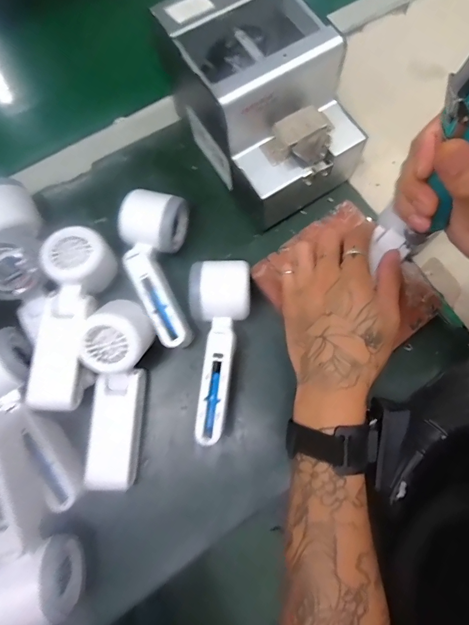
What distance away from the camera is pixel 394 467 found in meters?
0.475

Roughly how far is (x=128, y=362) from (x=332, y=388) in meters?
0.178

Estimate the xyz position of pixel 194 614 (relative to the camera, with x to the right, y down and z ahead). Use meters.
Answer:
(-0.082, 0.659, 0.938)

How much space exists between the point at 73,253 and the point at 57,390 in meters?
0.123

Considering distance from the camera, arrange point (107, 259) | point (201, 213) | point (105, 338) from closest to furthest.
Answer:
point (105, 338), point (107, 259), point (201, 213)

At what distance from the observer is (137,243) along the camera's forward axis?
391mm

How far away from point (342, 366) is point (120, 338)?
0.626ft

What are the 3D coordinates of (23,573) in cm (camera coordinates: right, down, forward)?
(-15.6, 19.4, 33.1)

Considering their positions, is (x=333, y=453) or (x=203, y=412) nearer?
(x=333, y=453)

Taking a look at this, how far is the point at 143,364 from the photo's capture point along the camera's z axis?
1.337ft

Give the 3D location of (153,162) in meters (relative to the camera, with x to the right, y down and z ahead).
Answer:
(-0.091, -0.172, 0.446)

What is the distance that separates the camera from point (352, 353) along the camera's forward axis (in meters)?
0.301

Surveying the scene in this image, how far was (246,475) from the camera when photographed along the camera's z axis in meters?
0.388

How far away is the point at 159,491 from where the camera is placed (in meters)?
0.390

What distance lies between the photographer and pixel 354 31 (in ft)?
1.505

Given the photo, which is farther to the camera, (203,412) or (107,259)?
(107,259)

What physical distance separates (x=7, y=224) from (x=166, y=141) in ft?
0.615

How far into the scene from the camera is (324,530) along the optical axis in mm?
296

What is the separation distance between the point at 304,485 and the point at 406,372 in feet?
0.507

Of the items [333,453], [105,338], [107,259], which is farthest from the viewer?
[107,259]

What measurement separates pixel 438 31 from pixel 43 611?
27.89 inches

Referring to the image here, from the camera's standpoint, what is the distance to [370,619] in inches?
11.17
